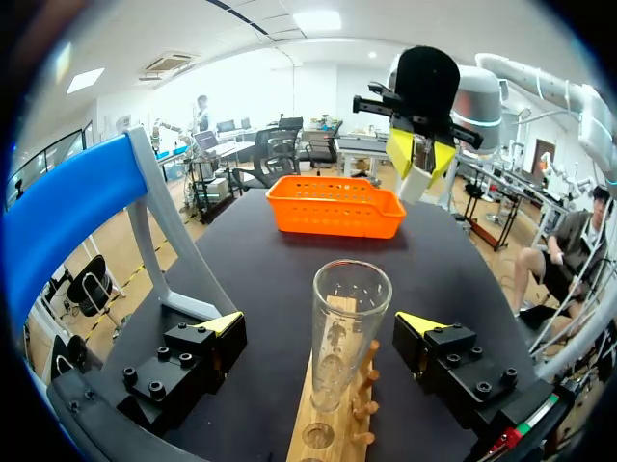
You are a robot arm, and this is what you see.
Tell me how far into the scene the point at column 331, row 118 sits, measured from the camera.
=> The depth is 345.2 cm.
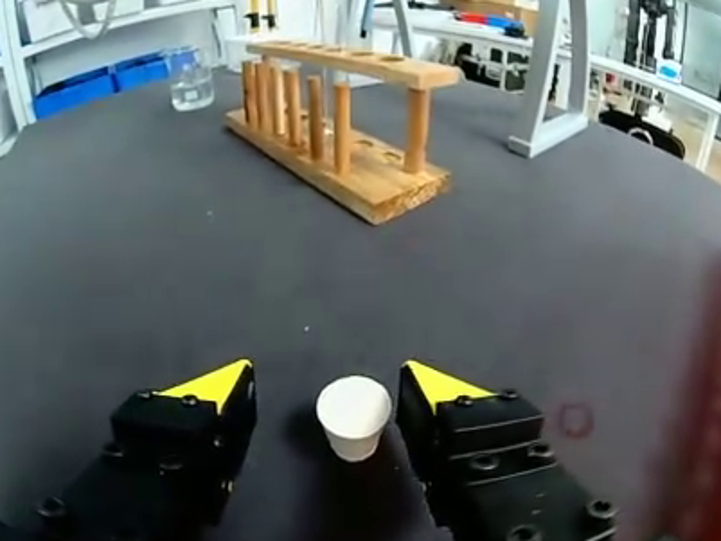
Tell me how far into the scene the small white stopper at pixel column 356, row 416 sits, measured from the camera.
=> The depth is 10.3 cm.
